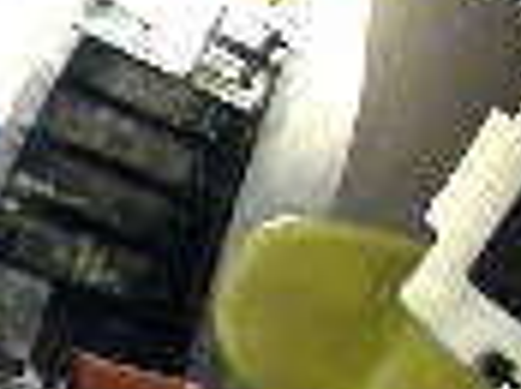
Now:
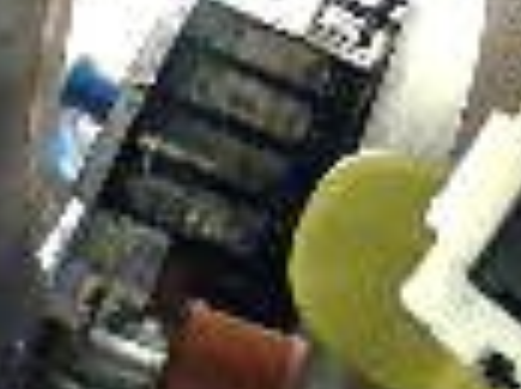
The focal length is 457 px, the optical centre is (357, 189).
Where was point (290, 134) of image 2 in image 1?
[171, 177]
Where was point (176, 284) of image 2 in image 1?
[55, 333]
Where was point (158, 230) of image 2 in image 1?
[38, 276]
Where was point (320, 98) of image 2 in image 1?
[202, 140]
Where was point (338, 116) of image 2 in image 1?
[220, 159]
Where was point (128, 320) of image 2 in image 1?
[7, 372]
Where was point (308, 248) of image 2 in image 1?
[237, 305]
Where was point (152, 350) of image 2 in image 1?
out of view
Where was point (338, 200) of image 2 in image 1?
[263, 261]
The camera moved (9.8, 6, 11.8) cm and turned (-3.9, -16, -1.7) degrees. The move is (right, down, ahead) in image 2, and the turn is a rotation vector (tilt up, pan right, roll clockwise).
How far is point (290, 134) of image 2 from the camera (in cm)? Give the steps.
Match in image 1: (171, 177)
Lens distortion: too large to triangulate
Depth ≈ 369.1 cm
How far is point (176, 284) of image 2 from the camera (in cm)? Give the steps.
Match in image 1: (55, 333)
Lens distortion: too large to triangulate
Depth ≈ 361.8 cm
